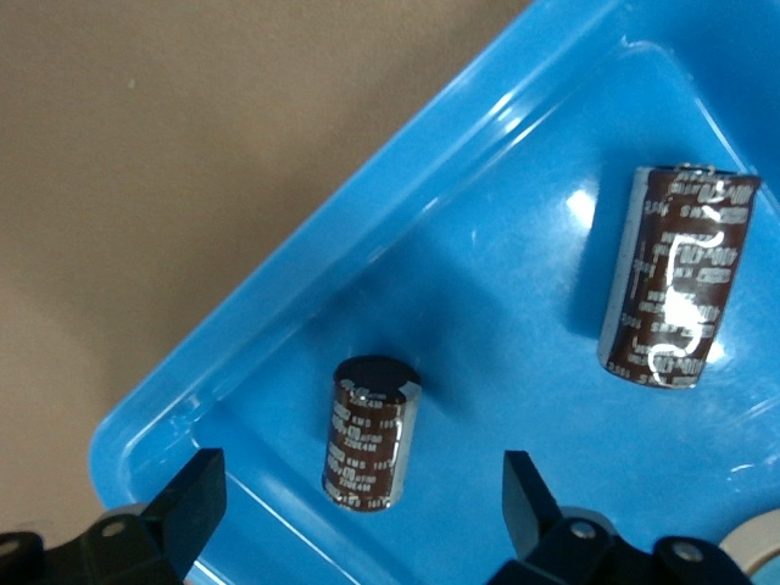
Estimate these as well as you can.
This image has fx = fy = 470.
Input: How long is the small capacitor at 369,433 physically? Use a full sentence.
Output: The maximum extent of the small capacitor at 369,433 is roughly 5.3 cm.
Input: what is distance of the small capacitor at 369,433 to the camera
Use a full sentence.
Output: The distance from the camera to the small capacitor at 369,433 is 15.0 cm.
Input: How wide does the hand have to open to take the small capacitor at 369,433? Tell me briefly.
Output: In reality, the small capacitor at 369,433 is 2.7 cm wide.
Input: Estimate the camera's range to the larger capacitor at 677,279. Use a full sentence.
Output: Relative to the camera, the larger capacitor at 677,279 sits at a depth of 12.7 cm.
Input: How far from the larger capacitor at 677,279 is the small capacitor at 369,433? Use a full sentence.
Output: A string stretched from the small capacitor at 369,433 to the larger capacitor at 677,279 would measure 10.0 cm.
